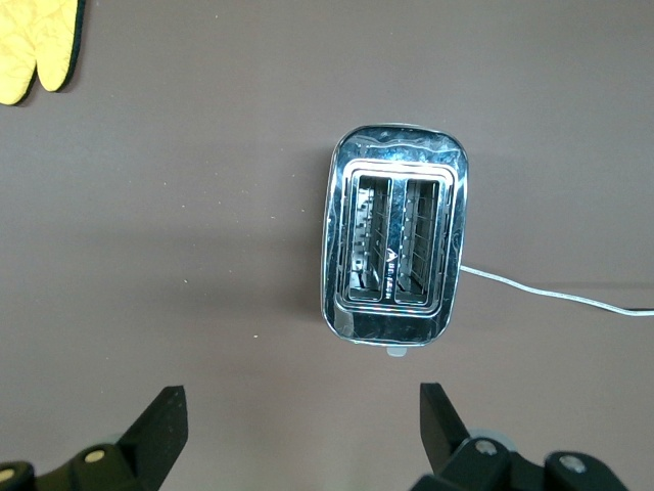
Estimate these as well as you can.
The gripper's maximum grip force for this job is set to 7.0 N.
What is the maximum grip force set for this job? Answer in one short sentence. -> The maximum grip force is 7.0 N.
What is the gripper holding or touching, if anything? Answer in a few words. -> Nothing
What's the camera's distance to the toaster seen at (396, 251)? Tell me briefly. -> Around 435 mm.
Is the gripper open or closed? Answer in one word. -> Open
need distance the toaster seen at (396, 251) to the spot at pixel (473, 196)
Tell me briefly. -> Somewhere around 244 mm.
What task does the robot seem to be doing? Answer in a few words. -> Approaching a toaster
